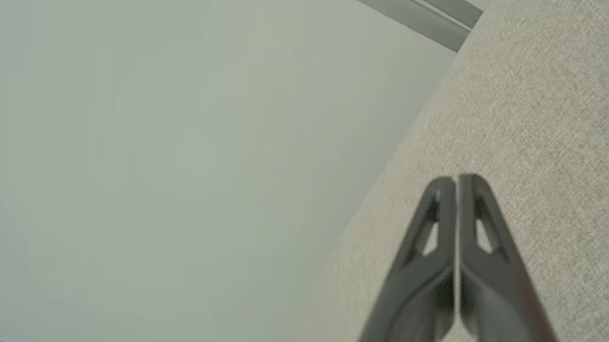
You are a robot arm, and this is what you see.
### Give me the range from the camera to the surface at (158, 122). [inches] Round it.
34 in.

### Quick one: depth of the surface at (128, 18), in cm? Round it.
78 cm.

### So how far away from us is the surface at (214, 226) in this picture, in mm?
997 mm.

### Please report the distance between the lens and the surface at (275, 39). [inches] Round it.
30 in.

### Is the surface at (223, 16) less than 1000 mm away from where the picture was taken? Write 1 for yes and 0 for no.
1

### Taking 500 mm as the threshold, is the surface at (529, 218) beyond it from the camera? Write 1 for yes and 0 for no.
0

